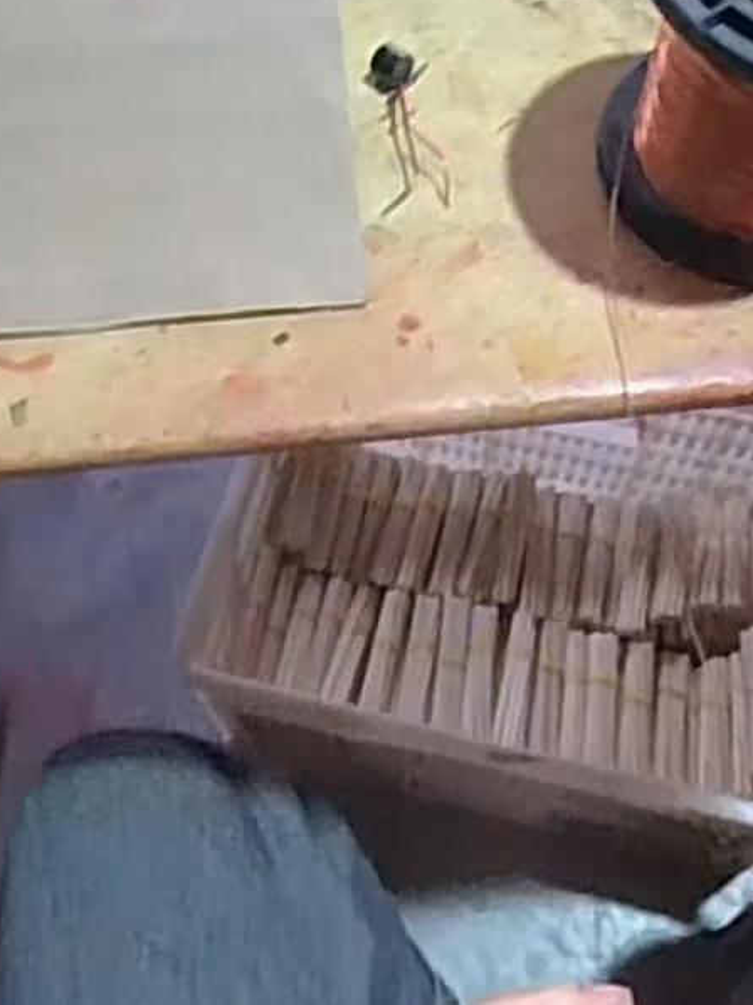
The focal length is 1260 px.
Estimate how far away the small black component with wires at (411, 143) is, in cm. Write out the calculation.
Edge pixels: (385, 41), (402, 206)
Actual span ≈ 5.2 cm
Apparent span = sqrt((402 - 385)^2 + (206 - 41)^2) = 166 px
Distance from the camera = focal length * actual span / apparent span = 1260 * 5.2 / 166 = 39.5 cm
